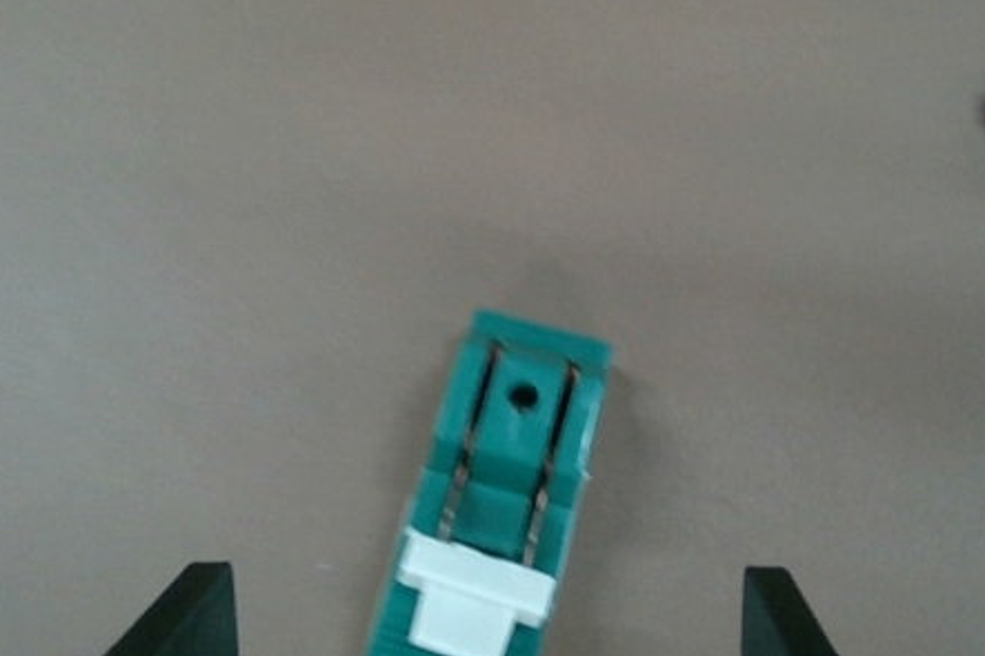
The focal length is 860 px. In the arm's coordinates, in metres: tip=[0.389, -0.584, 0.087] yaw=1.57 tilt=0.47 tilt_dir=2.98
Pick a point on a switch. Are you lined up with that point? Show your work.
Switch: pixel (490, 583)
Going straight down, the gripper lands at: (486, 619)
Error right in the image ≈ 0.001 m
Error up in the image ≈ 0.008 m
Image right, in the arm's axes = (cos(yaw), sin(yaw)) = (cos(1.57), sin(1.57)) = (0.001, 1.000)
Image up, in the arm's axes = (-sin(yaw), cos(yaw)) = (-1.000, 0.001)
Move = error right × image right + error up × image up = 0.001 × (0.001, 1.000) + 0.008 × (-1.000, 0.001) = (-0.008, 0.001) m
Target = tip + move = (0.389, -0.584) + (-0.008, 0.001) = (0.381, -0.583) m
Distance to move = √((-0.008)² + 0.001²) = 0.008 m
Lined up (within 0.02 m)? 0.008 < 0.02, so yes
